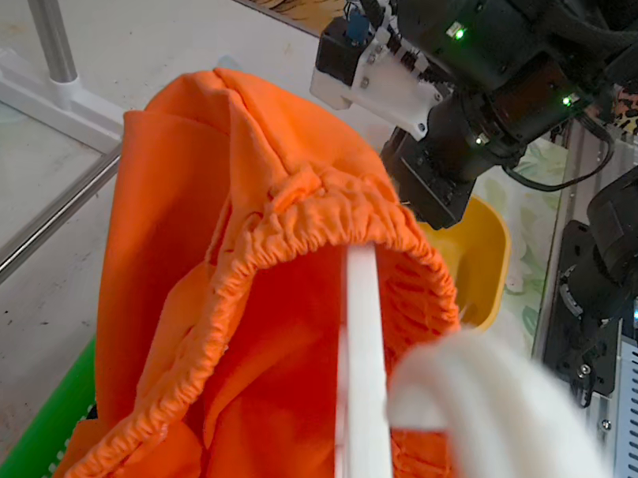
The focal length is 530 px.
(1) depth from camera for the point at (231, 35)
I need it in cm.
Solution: 72.5 cm.
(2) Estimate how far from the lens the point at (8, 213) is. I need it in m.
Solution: 0.521 m.
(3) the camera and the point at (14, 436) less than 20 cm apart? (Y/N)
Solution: N.
